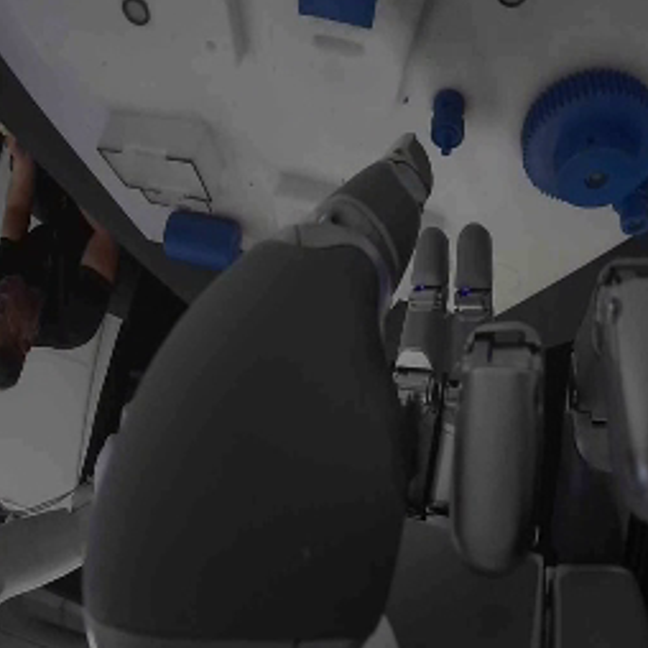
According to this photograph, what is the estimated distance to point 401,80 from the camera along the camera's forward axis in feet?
0.385

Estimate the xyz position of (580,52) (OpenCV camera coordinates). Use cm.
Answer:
(8.9, -7.8, 8.5)

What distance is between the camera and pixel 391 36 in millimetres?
101

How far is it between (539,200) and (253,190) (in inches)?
7.07

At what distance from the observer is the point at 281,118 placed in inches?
6.31

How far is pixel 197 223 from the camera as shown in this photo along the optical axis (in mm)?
260

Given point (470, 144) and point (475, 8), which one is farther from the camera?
point (470, 144)

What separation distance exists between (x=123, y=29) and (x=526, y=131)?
0.571ft

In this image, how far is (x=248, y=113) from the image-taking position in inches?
6.33

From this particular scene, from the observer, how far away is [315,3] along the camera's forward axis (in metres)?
0.078

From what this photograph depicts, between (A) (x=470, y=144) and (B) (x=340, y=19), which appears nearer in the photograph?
(B) (x=340, y=19)

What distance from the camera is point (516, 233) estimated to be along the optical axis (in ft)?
0.658

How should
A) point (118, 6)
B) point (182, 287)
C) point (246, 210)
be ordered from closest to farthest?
point (118, 6)
point (246, 210)
point (182, 287)

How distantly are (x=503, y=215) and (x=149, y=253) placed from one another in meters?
0.409

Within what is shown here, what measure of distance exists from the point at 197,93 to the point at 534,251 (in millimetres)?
226

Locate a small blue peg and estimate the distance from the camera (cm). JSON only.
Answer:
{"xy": [445, 116], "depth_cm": 12.3}

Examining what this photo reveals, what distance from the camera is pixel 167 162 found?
176 millimetres

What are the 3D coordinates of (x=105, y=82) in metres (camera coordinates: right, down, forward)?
(-0.120, -0.102, 0.150)
